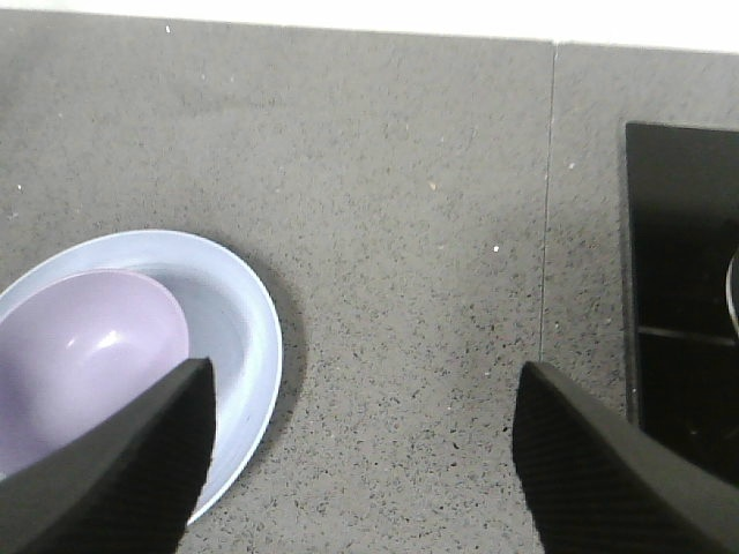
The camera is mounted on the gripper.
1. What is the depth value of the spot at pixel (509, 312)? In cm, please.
It's 40.3 centimetres away.
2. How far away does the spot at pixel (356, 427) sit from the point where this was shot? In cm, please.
Around 36.3 centimetres.
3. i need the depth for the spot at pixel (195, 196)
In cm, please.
Its depth is about 48.4 centimetres.
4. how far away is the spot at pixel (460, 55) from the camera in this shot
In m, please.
That's 0.562 metres.
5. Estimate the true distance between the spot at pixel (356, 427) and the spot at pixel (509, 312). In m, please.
0.134 metres
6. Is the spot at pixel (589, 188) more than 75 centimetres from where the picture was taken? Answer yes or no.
No.
